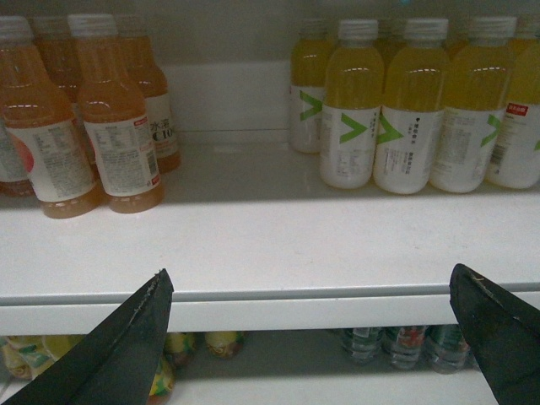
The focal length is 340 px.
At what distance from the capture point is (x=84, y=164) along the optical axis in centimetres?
37.8

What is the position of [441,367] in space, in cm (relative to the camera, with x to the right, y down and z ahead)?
(25.3, 24.1, 52.2)

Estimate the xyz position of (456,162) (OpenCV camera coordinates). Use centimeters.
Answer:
(20.4, -5.6, 38.6)

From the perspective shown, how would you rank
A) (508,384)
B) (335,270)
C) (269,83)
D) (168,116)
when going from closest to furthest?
(508,384), (335,270), (168,116), (269,83)

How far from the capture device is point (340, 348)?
1.863ft

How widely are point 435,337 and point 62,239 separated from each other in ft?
1.663

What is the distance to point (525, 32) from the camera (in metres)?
0.365

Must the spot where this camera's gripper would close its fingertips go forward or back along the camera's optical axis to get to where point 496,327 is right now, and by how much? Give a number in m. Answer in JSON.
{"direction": "back", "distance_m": 0.018}

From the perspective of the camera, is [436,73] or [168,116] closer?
[436,73]

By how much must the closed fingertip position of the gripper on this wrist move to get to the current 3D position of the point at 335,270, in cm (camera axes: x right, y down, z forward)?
(4.2, 3.0, 20.1)

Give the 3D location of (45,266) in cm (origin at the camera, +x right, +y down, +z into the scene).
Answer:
(-21.6, 5.1, 31.6)

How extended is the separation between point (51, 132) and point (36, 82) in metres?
0.048

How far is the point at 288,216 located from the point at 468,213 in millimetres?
199

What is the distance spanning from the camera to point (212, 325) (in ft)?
0.956

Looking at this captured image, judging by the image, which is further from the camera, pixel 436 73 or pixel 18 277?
pixel 436 73

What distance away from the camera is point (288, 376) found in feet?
1.732

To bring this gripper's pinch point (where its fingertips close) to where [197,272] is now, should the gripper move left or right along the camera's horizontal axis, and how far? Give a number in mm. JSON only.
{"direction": "left", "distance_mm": 80}

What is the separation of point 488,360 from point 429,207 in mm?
329

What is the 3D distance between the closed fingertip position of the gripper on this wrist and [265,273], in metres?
0.203

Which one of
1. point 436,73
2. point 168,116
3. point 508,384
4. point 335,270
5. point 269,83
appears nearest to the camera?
point 508,384

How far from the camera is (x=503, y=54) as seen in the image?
1.109 feet

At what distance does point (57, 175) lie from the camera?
35.8 centimetres

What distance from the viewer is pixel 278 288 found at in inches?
11.16

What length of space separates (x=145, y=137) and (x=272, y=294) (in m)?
0.219

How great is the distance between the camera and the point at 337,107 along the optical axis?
374 millimetres

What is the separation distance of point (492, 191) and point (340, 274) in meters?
0.250
